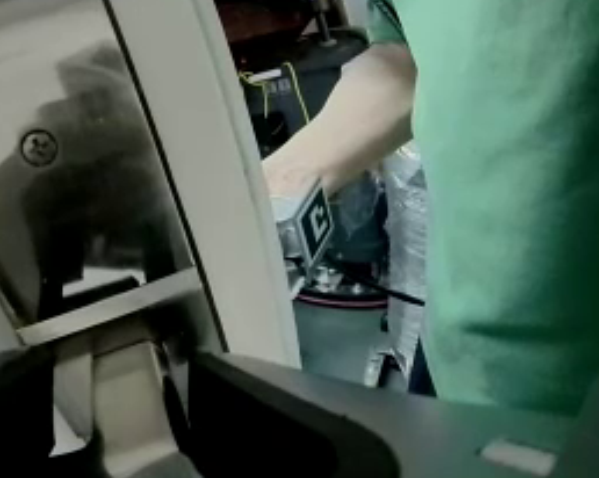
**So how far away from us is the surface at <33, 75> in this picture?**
Close to 6.0 cm.

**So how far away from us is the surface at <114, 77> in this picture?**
Close to 7.1 cm.

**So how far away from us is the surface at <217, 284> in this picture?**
Close to 10.3 cm.

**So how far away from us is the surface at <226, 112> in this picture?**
Close to 9.3 cm.

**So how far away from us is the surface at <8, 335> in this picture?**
Close to 7.2 cm.

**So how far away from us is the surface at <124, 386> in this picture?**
Close to 8.5 cm.

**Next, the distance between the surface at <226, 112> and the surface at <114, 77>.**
Somewhere around 3.2 cm.

